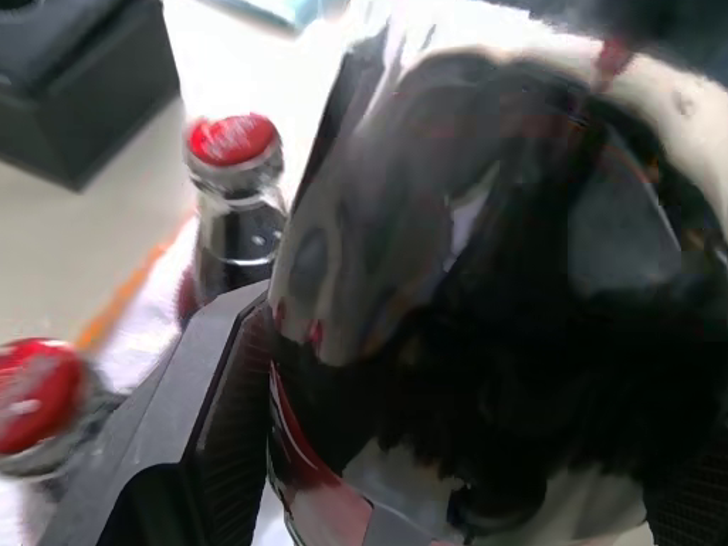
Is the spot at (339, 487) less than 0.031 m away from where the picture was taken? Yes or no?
no
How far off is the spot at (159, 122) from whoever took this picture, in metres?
around 0.402 m
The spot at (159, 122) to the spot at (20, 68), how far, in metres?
around 0.106 m
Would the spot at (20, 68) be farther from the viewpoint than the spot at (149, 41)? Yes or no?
no
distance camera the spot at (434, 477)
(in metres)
around 0.060 m
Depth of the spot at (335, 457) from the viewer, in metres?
around 0.065 m
